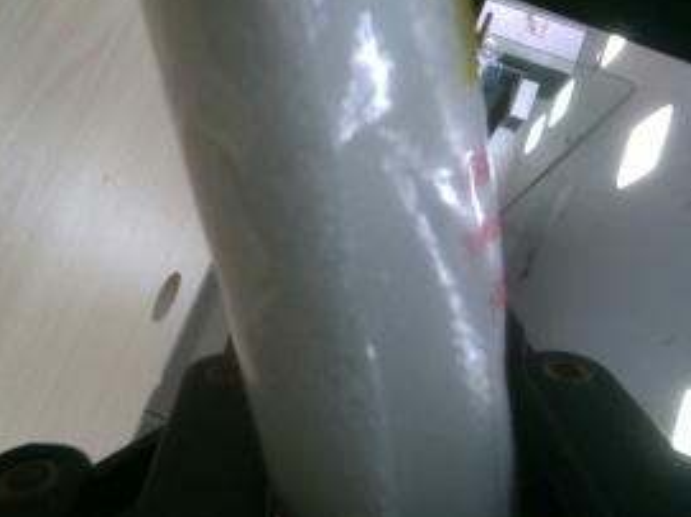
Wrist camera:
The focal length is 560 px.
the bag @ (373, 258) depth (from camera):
5.7 cm.
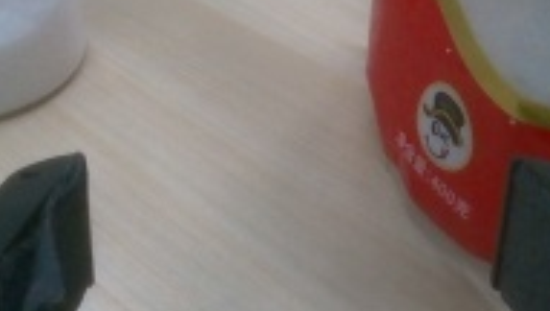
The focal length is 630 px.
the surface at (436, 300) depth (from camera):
17.1 cm.
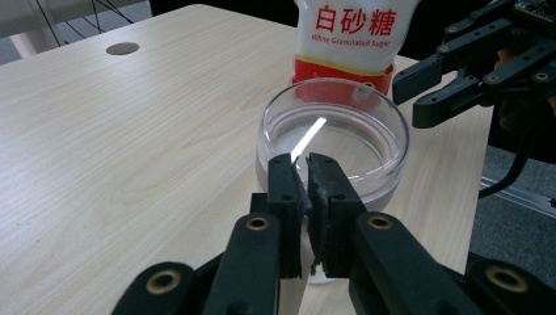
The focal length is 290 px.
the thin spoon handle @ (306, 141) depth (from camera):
15.9 cm.
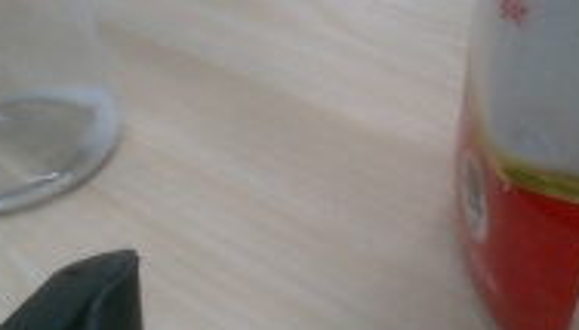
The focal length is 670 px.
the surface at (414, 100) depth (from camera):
26.1 cm.
